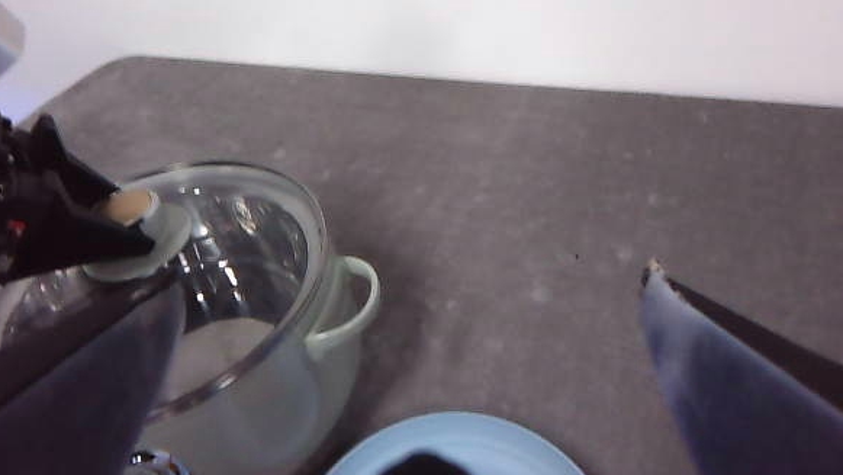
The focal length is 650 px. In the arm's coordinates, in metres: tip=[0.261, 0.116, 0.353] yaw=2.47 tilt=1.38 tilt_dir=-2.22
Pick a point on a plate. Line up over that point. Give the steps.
Plate: at (520, 469)
Going straight down, the gripper lands: below the image
Gap right in the image ≈ 0.045 m
Gap up in the image ≈ 0.159 m
Image right, in the arm's axes = (cos(yaw), sin(yaw)) = (cos(2.47), sin(2.47)) = (-0.783, 0.622)
Image up, in the arm's axes = (-sin(yaw), cos(yaw)) = (-0.622, -0.783)
Move = gap right · image right + gap up · image up = 0.045 · (-0.783, 0.622) + 0.159 · (-0.622, -0.783) = (-0.134, -0.097) m
Target = tip + move = (0.261, 0.116) + (-0.134, -0.097) = (0.127, 0.019) m
Distance to move = √((-0.134)² + (-0.097)²) = 0.165 m
Lined up to begin with (within 0.02 m)? 0.165 ≥ 0.02, so no
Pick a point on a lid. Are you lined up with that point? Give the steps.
Lid: at (248, 263)
Going straight down, the gripper lands: below the image
Gap right in the image ≈ -0.160 m
Gap up in the image ≈ 0.316 m
Image right, in the arm's axes = (cos(yaw), sin(yaw)) = (cos(2.47), sin(2.47)) = (-0.783, 0.622)
Image up, in the arm's axes = (-sin(yaw), cos(yaw)) = (-0.622, -0.783)
Move = gap right · image right + gap up · image up = -0.160 · (-0.783, 0.622) + 0.316 · (-0.622, -0.783) = (-0.071, -0.347) m
Target = tip + move = (0.261, 0.116) + (-0.071, -0.347) = (0.190, -0.231) m
Distance to move = √((-0.071)² + (-0.347)²) = 0.354 m
Lined up (within 0.02 m)? 0.354 ≥ 0.02, so no
